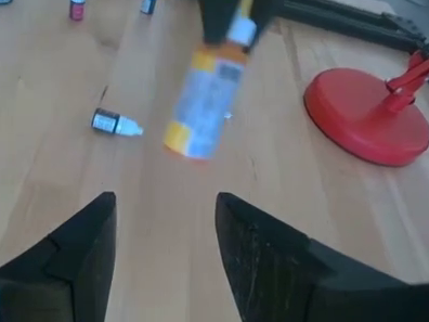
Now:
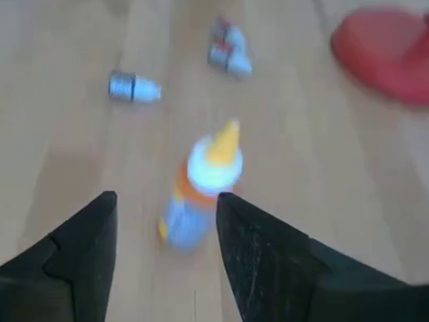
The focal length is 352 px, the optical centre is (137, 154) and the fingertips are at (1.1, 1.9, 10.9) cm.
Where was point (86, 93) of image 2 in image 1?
[69, 125]
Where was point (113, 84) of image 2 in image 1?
[96, 119]
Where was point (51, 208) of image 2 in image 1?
[25, 236]
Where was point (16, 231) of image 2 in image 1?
out of view
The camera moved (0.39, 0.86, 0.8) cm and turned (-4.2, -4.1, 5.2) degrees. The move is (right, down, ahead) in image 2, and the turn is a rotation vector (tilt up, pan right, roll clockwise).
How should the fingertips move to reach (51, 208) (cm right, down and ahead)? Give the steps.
Match in image 1: (25, 236)
Lens distortion: small
With the camera's turn undone = (25, 236) rotated by (4.2, 4.1, -5.2) degrees = (60, 216)
Disparity in x = 60 - 51 = 9 px, too small to triangulate
Depth by eye: about 25.8 cm
Right of the camera = (x - centre x) * depth / focal length = (51 - 137) * 25.8 / 352 = -6.3 cm
Down from the camera = (y - centre y) * depth / focal length = (208 - 154) * 25.8 / 352 = 4.0 cm
Offset = (right, down, depth) - fingertips = (-6.3, 4.0, 25.8) - (1.1, 1.9, 10.9) = (-7.4, 2.1, 14.9) cm
Is that point where the fingertips would close? no
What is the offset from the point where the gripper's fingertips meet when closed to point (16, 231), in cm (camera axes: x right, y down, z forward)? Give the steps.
Match in image 1: out of view, so can't triangulate
Depth by eye: about 24.5 cm
Right of the camera = (x - centre x) * depth / focal length = (16 - 137) * 24.5 / 352 = -8.4 cm
Down from the camera = (y - centre y) * depth / focal length = (231 - 154) * 24.5 / 352 = 5.4 cm
Offset = (right, down, depth) - fingertips = (-8.4, 5.4, 24.5) - (1.1, 1.9, 10.9) = (-9.5, 3.5, 13.6) cm
Is that point where the fingertips would close? no
